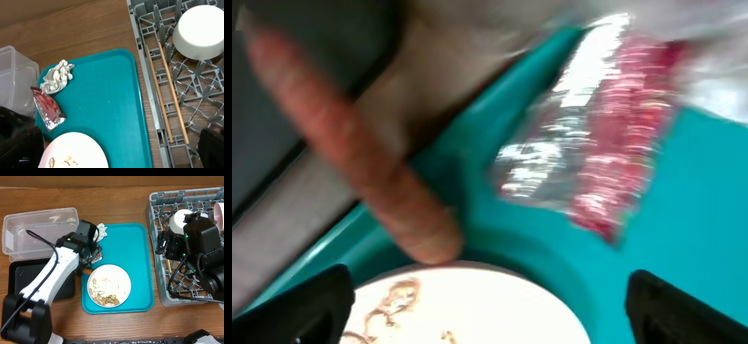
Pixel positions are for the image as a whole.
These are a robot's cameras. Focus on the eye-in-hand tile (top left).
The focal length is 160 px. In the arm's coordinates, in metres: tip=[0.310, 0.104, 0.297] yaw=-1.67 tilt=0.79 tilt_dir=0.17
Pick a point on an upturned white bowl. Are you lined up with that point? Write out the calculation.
Upturned white bowl: pixel (202, 31)
Spot straight below the gripper: (154, 133)
Gap right in the picture ≈ 0.109 m
Gap up in the picture ≈ 0.194 m
Picture right, in the arm's axes = (cos(yaw), sin(yaw)) = (cos(-1.67), sin(-1.67)) = (-0.099, -0.995)
Picture up, in the arm's axes = (-sin(yaw), cos(yaw)) = (0.995, -0.099)
Move = gap right · picture right + gap up · picture up = 0.109 · (-0.099, -0.995) + 0.194 · (0.995, -0.099) = (0.182, -0.128) m
New position = tip + move = (0.310, 0.104) + (0.182, -0.128) = (0.492, -0.024) m
Distance to move = √(0.182² + (-0.128)²) = 0.223 m
Lined up (within 0.02 m)? 0.223 ≥ 0.02, so no
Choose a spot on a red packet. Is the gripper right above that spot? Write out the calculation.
Red packet: pixel (47, 110)
Spot straight below the gripper: (154, 133)
Gap right in the picture ≈ -0.277 m
Gap up in the picture ≈ 0.054 m
Picture right, in the arm's axes = (cos(yaw), sin(yaw)) = (cos(-1.67), sin(-1.67)) = (-0.099, -0.995)
Picture up, in the arm's axes = (-sin(yaw), cos(yaw)) = (0.995, -0.099)
Move = gap right · picture right + gap up · picture up = -0.277 · (-0.099, -0.995) + 0.054 · (0.995, -0.099) = (0.081, 0.270) m
New position = tip + move = (0.310, 0.104) + (0.081, 0.270) = (0.391, 0.374) m
Distance to move = √(0.081² + 0.270²) = 0.282 m
Lined up (within 0.02 m)? 0.282 ≥ 0.02, so no
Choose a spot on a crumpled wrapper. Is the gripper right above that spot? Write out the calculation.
Crumpled wrapper: pixel (57, 76)
Spot straight below the gripper: (154, 133)
Gap right in the picture ≈ -0.260 m
Gap up in the picture ≈ 0.147 m
Picture right, in the arm's axes = (cos(yaw), sin(yaw)) = (cos(-1.67), sin(-1.67)) = (-0.099, -0.995)
Picture up, in the arm's axes = (-sin(yaw), cos(yaw)) = (0.995, -0.099)
Move = gap right · picture right + gap up · picture up = -0.260 · (-0.099, -0.995) + 0.147 · (0.995, -0.099) = (0.172, 0.244) m
New position = tip + move = (0.310, 0.104) + (0.172, 0.244) = (0.482, 0.348) m
Distance to move = √(0.172² + 0.244²) = 0.299 m
Lined up (within 0.02 m)? 0.299 ≥ 0.02, so no
